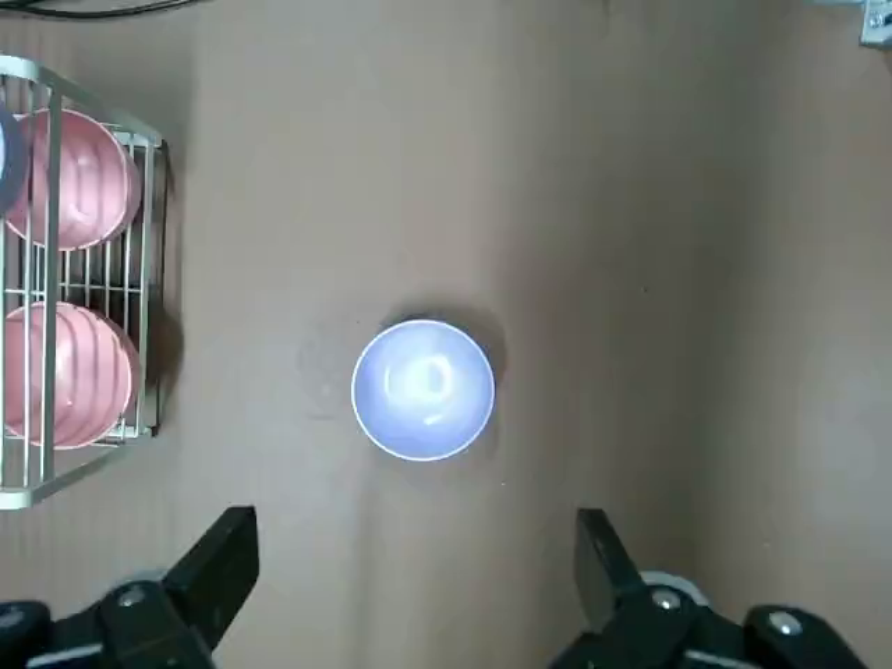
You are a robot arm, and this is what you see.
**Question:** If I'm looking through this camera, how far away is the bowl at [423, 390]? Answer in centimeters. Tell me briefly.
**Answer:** Looks like 56.7 cm.

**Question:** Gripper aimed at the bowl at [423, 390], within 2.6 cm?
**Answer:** nope

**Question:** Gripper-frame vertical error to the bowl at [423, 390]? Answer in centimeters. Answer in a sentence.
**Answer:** It's 5.2 cm down.

